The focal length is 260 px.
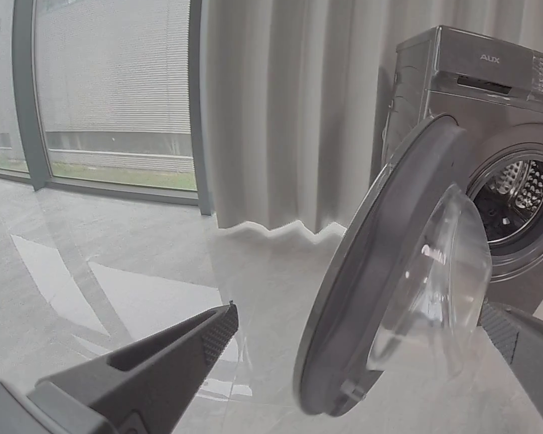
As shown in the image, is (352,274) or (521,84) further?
(521,84)

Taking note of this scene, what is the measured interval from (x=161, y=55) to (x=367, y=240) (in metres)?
1.378

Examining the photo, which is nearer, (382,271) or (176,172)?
(382,271)

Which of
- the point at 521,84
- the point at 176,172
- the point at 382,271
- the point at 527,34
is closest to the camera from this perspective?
the point at 382,271

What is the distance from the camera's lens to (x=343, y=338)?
198mm

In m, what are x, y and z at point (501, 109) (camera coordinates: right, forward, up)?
(0.432, 0.340, 0.201)

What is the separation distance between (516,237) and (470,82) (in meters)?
0.509

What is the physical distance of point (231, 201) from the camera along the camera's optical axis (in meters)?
1.213

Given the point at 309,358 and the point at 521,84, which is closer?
the point at 309,358

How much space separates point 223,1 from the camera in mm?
768

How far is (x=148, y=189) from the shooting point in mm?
1604

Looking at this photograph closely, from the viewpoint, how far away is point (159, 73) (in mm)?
1182

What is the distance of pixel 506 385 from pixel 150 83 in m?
1.889

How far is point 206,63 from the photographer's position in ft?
2.903

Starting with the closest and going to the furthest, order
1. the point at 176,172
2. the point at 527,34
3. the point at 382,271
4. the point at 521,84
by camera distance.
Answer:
the point at 382,271 < the point at 521,84 < the point at 527,34 < the point at 176,172

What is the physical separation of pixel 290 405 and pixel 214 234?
0.834 meters

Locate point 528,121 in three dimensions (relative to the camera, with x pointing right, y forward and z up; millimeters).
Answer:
(509, 330, 184)

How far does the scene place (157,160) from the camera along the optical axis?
1512 mm

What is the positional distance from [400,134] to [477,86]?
0.242 meters

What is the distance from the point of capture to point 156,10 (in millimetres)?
1011

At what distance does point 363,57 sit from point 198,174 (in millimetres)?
912

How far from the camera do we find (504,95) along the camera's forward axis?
1.061ft

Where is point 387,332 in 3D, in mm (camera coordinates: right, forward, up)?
(106, 231, -118)
